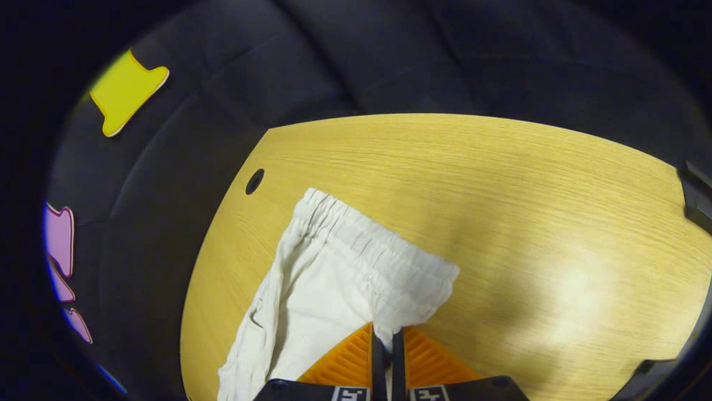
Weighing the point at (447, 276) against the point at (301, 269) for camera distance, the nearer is the point at (447, 276).
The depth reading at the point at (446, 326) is 115 millimetres.
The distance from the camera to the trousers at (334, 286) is 169 millimetres.
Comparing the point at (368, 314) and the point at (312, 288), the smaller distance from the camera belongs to the point at (368, 314).
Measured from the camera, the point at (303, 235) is 200 millimetres away.
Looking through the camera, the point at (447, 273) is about 118 millimetres away.
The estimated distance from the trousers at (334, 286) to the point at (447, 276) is 92 millimetres.
